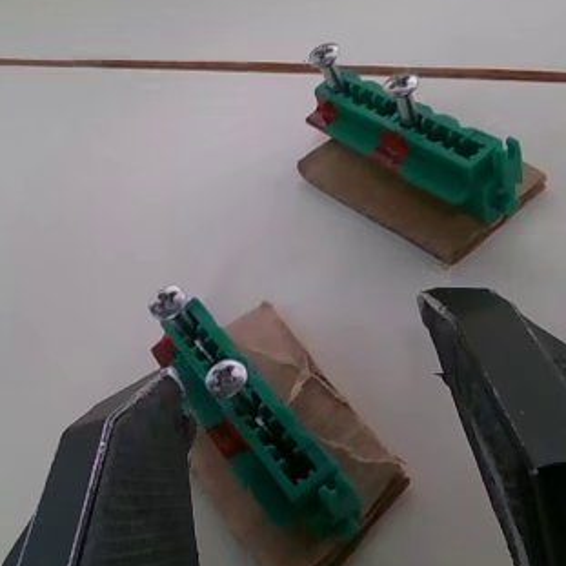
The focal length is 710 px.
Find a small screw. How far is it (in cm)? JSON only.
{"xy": [403, 84], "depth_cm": 14.4}
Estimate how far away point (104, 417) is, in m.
0.080
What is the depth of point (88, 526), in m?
0.068
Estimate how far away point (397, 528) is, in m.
0.116
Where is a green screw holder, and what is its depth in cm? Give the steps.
Position in the image: (281, 463)
Edges: (156, 318), (341, 536)
Size in the image = √((341 − 156)² + (536 − 318)²) = 286 px
Physical size ≈ 4.7 cm
Depth = focal length × physical size ÷ size in the image = 710 × 4.7 ÷ 286 = 11.7 cm
